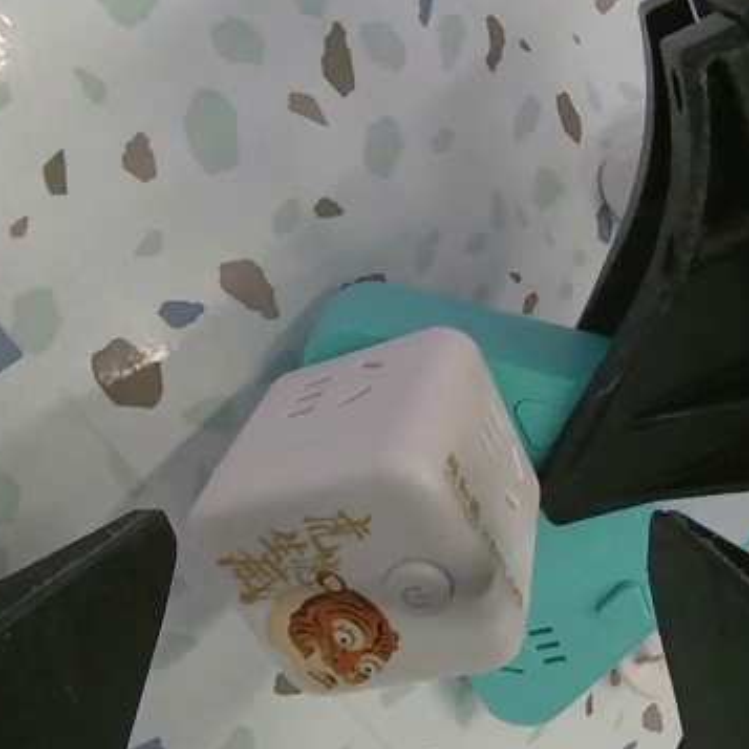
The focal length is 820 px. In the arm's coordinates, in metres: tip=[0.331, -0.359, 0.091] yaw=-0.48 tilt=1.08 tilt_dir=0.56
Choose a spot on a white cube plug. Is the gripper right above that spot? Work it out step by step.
White cube plug: pixel (364, 521)
Where the gripper would land: (406, 525)
Gap right in the image ≈ -0.005 m
Gap up in the image ≈ 0.002 m
Image right, in the arm's axes = (cos(yaw), sin(yaw)) = (cos(-0.48), sin(-0.48)) = (0.887, -0.462)
Image up, in the arm's axes = (-sin(yaw), cos(yaw)) = (0.462, 0.887)
Move = gap right × image right + gap up × image up = -0.005 × (0.887, -0.462) + 0.002 × (0.462, 0.887) = (-0.004, 0.004) m
New position = tip + move = (0.331, -0.359) + (-0.004, 0.004) = (0.327, -0.355) m
Length of the move = √((-0.004)² + 0.004²) = 0.006 m
Lined up (within 0.02 m)? 0.006 < 0.02, so yes
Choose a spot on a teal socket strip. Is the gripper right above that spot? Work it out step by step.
Teal socket strip: pixel (575, 640)
Where the gripper would land: (406, 525)
Gap right in the image ≈ 0.097 m
Gap up in the image ≈ -0.046 m
Image right, in the arm's axes = (cos(yaw), sin(yaw)) = (cos(-0.48), sin(-0.48)) = (0.887, -0.462)
Image up, in the arm's axes = (-sin(yaw), cos(yaw)) = (0.462, 0.887)
Move = gap right × image right + gap up × image up = 0.097 × (0.887, -0.462) + (-0.046) × (0.462, 0.887) = (0.065, -0.086) m
New position = tip + move = (0.331, -0.359) + (0.065, -0.086) = (0.396, -0.445) m
Length of the move = √(0.065² + (-0.086)²) = 0.108 m
Lined up (within 0.02 m)? 0.108 ≥ 0.02, so no
